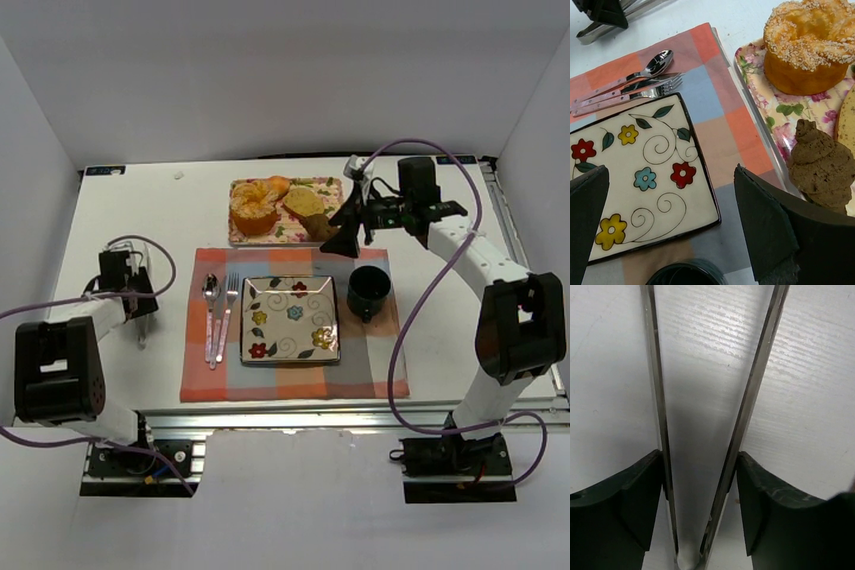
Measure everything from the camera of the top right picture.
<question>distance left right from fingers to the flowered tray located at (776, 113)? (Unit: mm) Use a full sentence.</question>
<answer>Relative to the jaws, the side-to-side position of the flowered tray located at (776, 113) is 144 mm to the right.</answer>
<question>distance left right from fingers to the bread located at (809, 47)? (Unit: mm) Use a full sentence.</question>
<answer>Relative to the jaws, the side-to-side position of the bread located at (809, 47) is 158 mm to the right.</answer>
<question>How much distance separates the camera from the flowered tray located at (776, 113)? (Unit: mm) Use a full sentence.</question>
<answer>From the viewpoint of this photo, the flowered tray located at (776, 113) is 339 mm away.</answer>
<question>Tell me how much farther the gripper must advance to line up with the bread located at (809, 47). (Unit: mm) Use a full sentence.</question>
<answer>The forward distance from the fingertips along the gripper's pointing direction to the bread located at (809, 47) is 185 mm.</answer>
